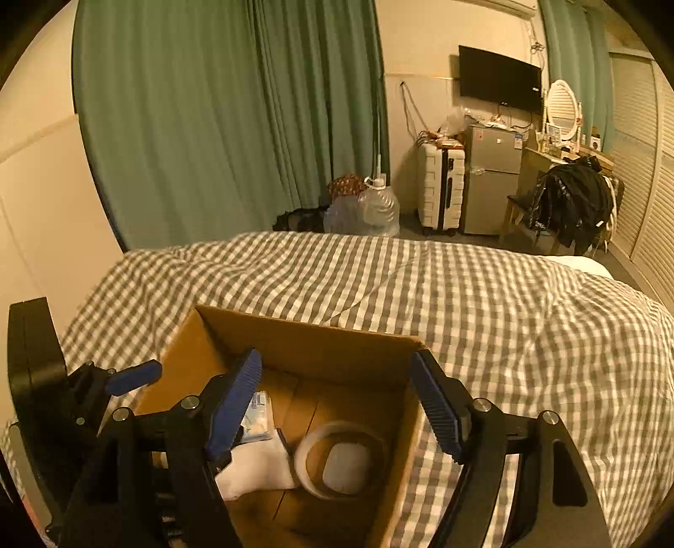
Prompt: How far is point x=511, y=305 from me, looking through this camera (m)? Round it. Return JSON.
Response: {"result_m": 0.26}

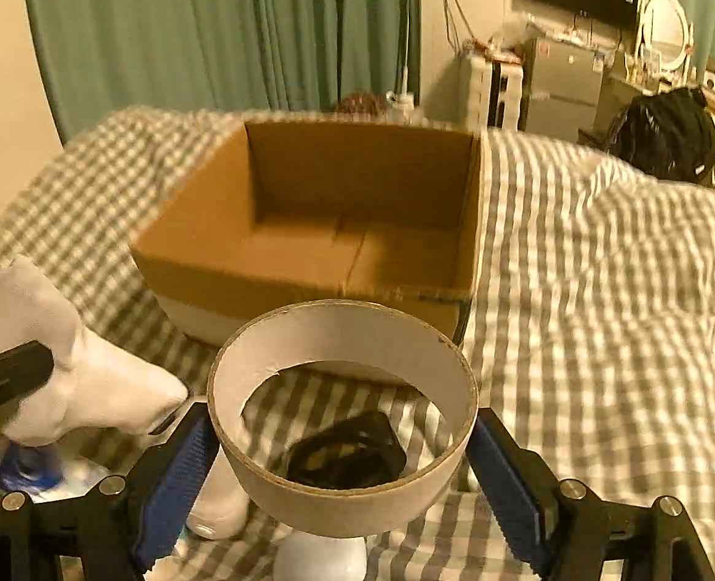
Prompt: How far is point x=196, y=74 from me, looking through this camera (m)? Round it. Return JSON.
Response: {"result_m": 1.26}

